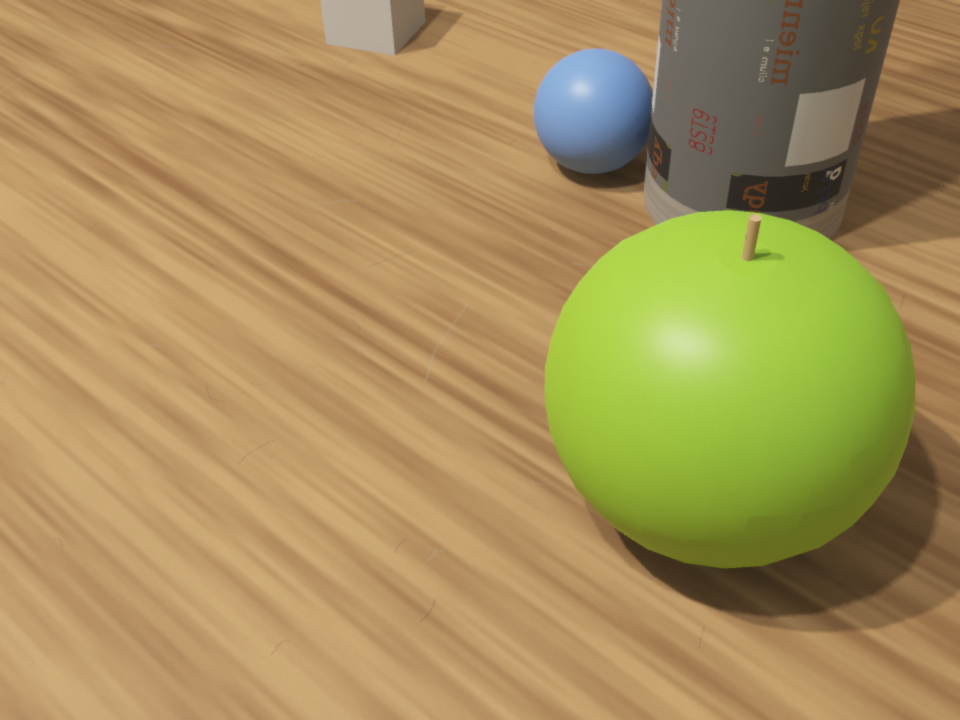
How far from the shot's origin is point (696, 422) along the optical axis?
0.20 metres

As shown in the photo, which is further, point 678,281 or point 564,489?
point 564,489

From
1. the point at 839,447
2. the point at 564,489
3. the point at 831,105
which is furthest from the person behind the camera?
the point at 831,105

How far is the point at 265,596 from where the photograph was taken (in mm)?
250

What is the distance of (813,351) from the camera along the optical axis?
0.20 m

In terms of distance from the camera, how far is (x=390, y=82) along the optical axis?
0.43 metres

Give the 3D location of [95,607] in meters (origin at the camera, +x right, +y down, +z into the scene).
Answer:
(-0.092, 0.060, 0.249)

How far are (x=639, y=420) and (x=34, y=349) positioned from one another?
0.655 feet

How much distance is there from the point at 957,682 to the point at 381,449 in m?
0.15

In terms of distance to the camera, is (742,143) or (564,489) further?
(742,143)

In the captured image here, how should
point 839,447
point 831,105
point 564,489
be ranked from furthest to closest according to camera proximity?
point 831,105 → point 564,489 → point 839,447

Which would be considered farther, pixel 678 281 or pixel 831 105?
pixel 831 105

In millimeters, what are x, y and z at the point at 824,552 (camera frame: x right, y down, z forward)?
(85, 47, 255)

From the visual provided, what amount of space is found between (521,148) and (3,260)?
18.6 centimetres

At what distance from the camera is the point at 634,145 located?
0.36 m

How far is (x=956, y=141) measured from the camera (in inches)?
15.15

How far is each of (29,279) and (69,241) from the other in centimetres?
2.2

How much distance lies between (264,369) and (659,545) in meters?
0.14

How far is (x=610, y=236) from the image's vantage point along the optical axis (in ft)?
1.15

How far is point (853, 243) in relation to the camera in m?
0.34

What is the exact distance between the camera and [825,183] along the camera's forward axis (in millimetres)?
322

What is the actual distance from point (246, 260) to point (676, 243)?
171 mm

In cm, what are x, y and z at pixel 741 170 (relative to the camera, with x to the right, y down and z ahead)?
(8.0, -5.8, 31.5)
